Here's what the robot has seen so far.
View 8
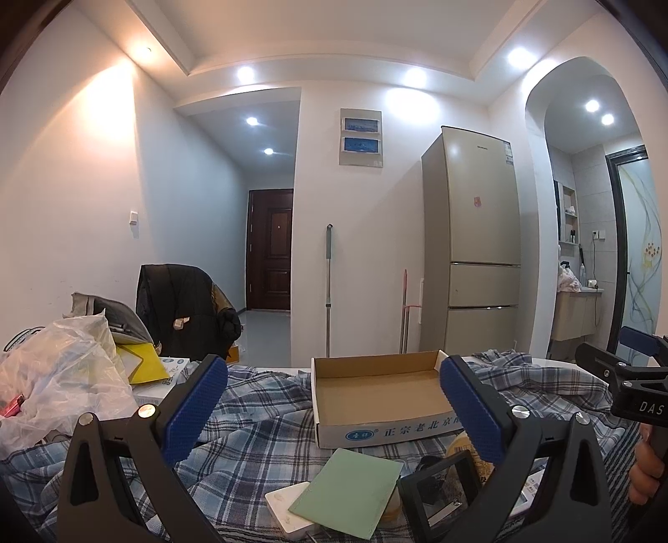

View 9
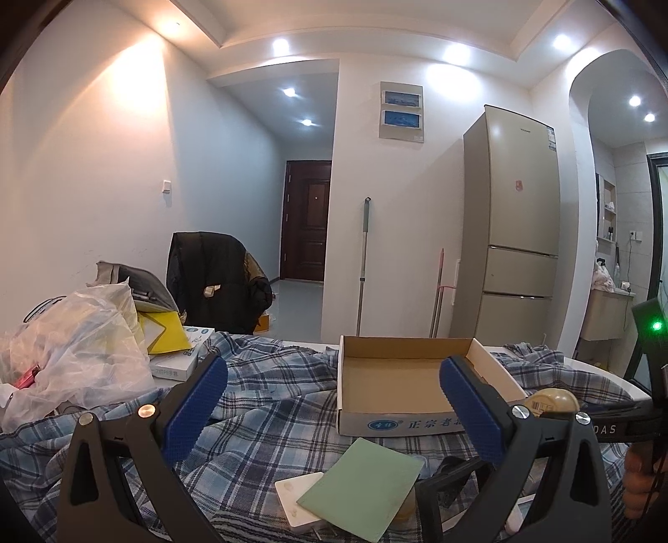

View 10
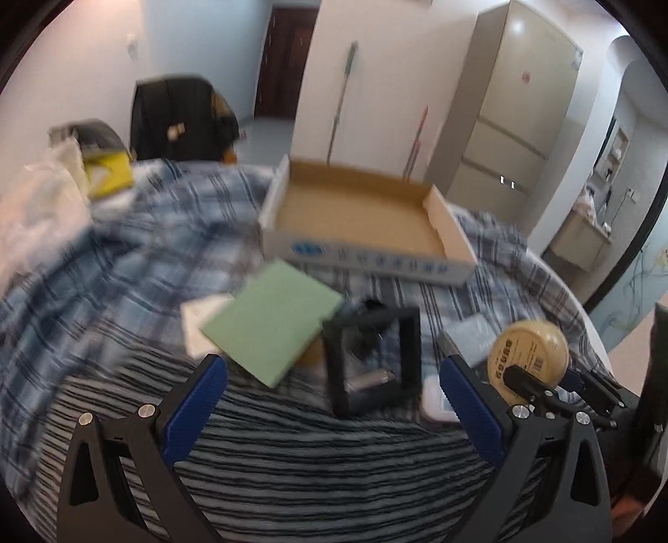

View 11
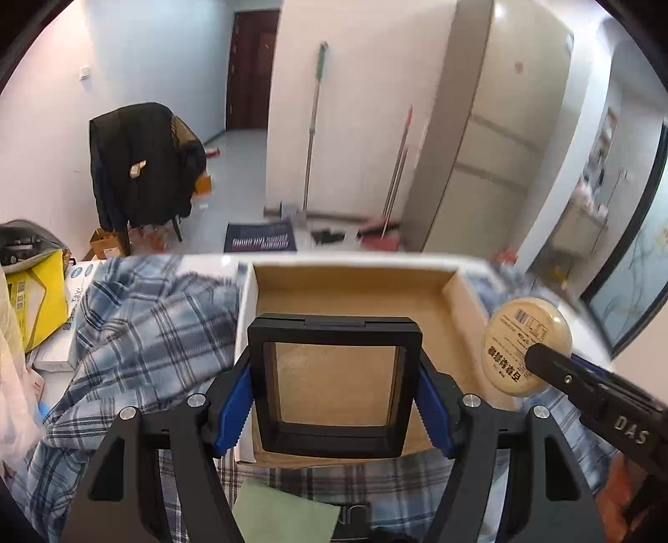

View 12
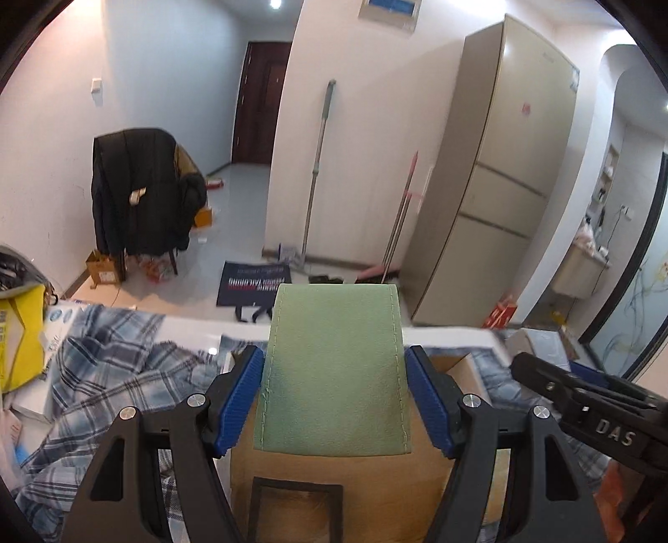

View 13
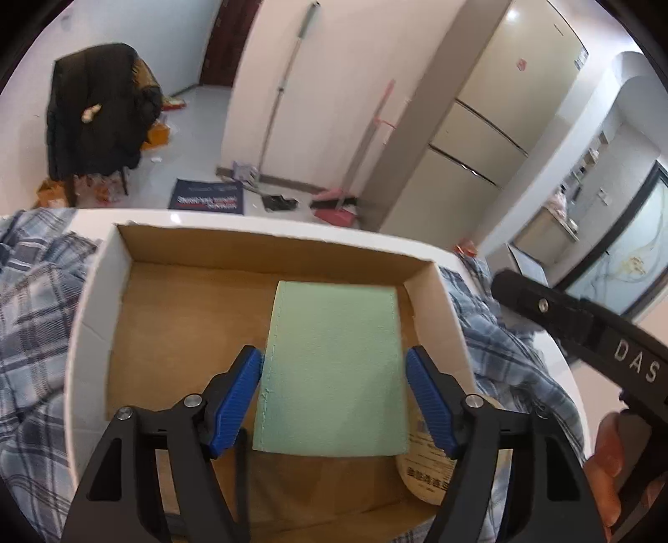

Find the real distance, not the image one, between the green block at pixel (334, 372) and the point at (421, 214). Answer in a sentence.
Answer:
The estimated distance from the point at (421, 214) to the green block at pixel (334, 372) is 1.25 m.
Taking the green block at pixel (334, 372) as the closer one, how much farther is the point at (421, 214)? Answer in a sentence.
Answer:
Compared with the green block at pixel (334, 372), the point at (421, 214) is farther from the lens by 1.11 m.
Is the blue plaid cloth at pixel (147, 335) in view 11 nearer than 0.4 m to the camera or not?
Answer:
yes
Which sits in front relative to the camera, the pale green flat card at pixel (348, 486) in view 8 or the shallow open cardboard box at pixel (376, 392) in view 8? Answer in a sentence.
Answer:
Between the pale green flat card at pixel (348, 486) in view 8 and the shallow open cardboard box at pixel (376, 392) in view 8, the one that comes first in depth is the pale green flat card.
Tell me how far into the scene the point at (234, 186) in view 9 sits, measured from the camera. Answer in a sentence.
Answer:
From where the picture was taken, the point at (234, 186) in view 9 is about 2.68 m away.
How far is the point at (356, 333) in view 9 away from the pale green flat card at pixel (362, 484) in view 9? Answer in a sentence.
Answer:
Going straight from the point at (356, 333) in view 9 to the pale green flat card at pixel (362, 484) in view 9 covers 1.67 m.
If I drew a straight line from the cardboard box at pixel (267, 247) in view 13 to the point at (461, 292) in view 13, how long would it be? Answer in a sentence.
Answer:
The distance of the cardboard box at pixel (267, 247) in view 13 from the point at (461, 292) in view 13 is about 0.23 m.
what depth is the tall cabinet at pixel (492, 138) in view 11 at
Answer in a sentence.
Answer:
The tall cabinet at pixel (492, 138) in view 11 is at a depth of 0.87 m.
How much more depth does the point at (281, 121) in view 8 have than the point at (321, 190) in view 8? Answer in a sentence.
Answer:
Along the depth axis, the point at (281, 121) in view 8 lies beyond the point at (321, 190) in view 8 by 0.63 m.
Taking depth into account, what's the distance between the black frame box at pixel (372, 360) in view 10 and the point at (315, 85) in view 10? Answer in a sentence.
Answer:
The distance separating the black frame box at pixel (372, 360) in view 10 and the point at (315, 85) in view 10 is roughly 1.65 m.
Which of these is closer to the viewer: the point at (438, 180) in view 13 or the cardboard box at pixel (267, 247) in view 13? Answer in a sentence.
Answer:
Checking the point at (438, 180) in view 13 against the cardboard box at pixel (267, 247) in view 13, the one with less depth is the cardboard box at pixel (267, 247) in view 13.
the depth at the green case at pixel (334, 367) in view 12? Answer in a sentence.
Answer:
The distance between the camera and the green case at pixel (334, 367) in view 12 comes out to 0.12 m.
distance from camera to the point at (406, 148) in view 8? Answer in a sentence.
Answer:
The photo places the point at (406, 148) in view 8 at a depth of 1.70 m.
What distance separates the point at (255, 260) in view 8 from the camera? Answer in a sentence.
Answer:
The estimated depth of the point at (255, 260) in view 8 from the camera is 4.38 m.
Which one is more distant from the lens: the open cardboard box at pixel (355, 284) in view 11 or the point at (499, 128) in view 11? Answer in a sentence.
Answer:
Between the point at (499, 128) in view 11 and the open cardboard box at pixel (355, 284) in view 11, the one that lies farther from the camera is the point at (499, 128) in view 11.
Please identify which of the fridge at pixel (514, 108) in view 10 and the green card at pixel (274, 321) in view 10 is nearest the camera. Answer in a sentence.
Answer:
Between the fridge at pixel (514, 108) in view 10 and the green card at pixel (274, 321) in view 10, the lens is nearest to the green card.
